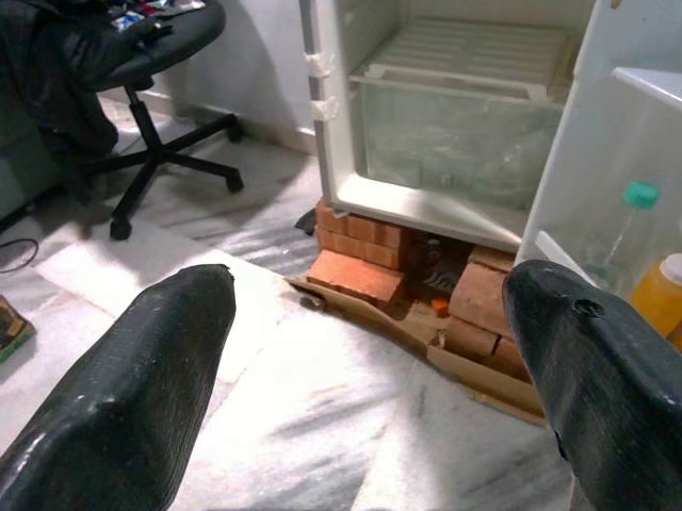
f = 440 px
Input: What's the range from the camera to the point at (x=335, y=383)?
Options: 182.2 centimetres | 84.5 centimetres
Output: 84.5 centimetres
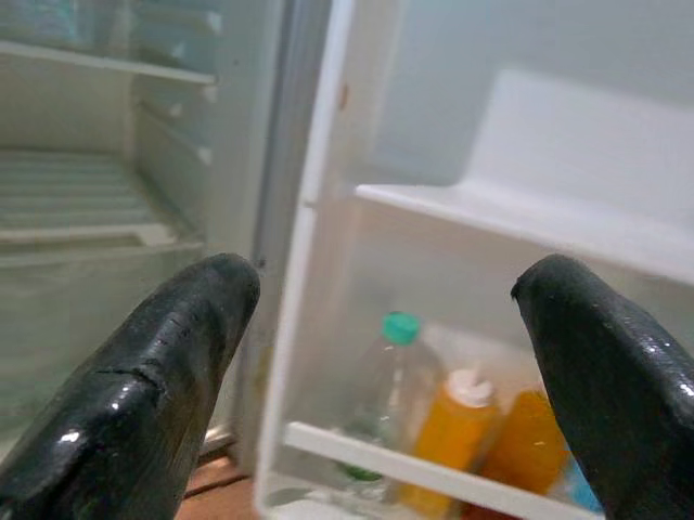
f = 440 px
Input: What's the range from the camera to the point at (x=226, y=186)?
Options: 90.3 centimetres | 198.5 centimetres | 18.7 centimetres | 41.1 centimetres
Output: 41.1 centimetres
